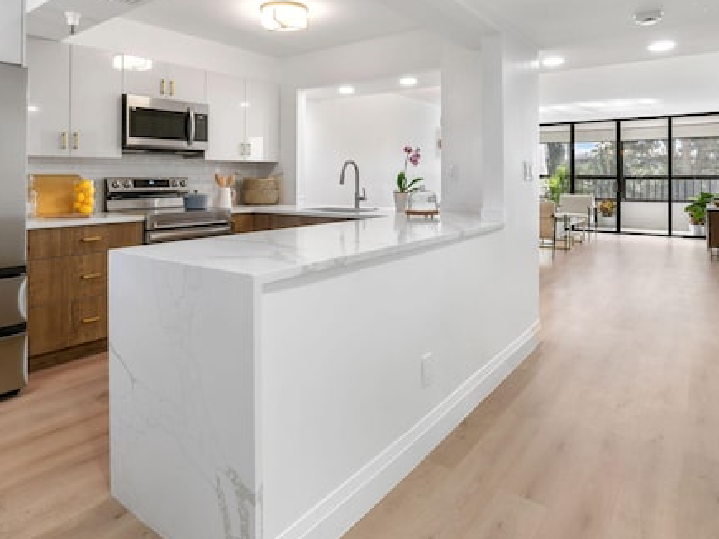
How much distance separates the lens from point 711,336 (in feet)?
13.9

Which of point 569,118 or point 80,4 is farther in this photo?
point 569,118

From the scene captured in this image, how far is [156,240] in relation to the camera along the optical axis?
3937mm

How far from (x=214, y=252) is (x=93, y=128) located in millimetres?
2688

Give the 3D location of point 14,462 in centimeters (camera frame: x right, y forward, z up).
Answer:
(-139, 224, -77)

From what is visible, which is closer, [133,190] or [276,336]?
[276,336]

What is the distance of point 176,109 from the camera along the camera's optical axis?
436 cm

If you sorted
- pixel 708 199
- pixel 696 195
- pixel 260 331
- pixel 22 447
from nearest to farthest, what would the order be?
pixel 260 331 → pixel 22 447 → pixel 708 199 → pixel 696 195

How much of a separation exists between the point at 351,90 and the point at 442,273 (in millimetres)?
3349

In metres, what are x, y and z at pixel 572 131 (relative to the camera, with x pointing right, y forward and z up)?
(4.36, 11.90, 2.83)

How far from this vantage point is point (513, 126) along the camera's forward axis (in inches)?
138

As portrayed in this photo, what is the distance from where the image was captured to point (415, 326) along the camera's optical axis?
229 centimetres

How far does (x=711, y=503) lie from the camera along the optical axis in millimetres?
2043

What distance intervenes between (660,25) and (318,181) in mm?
4298

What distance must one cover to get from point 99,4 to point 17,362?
6.18 feet

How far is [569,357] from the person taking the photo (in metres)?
3.69

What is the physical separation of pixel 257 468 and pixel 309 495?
29cm

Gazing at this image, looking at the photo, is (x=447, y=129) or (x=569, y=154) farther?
(x=569, y=154)

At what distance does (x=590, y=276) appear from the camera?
6704 millimetres

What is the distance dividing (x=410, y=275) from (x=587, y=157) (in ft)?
35.5

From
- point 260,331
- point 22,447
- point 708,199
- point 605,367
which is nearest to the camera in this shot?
point 260,331

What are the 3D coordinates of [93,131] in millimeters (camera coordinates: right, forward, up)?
(-1869, 3915, 968)

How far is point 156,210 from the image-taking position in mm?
4535
